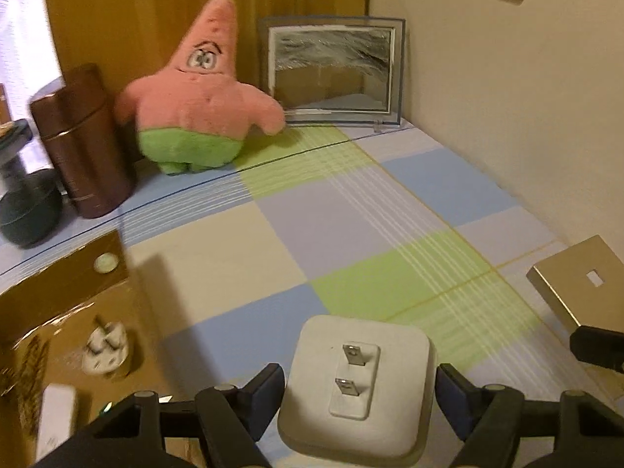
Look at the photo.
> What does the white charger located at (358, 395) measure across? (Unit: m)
0.056 metres
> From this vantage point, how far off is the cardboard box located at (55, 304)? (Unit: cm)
29.1 centimetres
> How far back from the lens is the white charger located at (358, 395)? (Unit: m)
0.132 metres
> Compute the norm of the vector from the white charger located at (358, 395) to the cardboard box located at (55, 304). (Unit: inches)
14.3 inches
